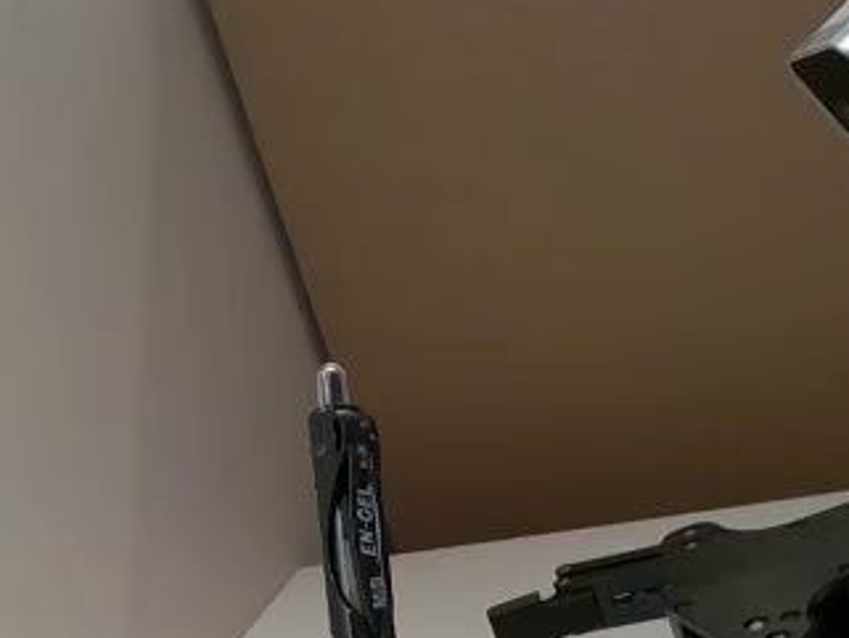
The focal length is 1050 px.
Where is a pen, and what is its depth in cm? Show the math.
Pixel: (342, 432)
Edge pixels: (329, 613), (393, 606)
Apparent span = √((393 - 329)² + (613 - 606)²) = 64 px
Real span ≈ 1.1 cm
Distance = focal length × real span / apparent span = 1050 × 1.1 / 64 = 18.0 cm
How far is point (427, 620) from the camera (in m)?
0.73
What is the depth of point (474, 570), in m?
0.78
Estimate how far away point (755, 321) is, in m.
0.77
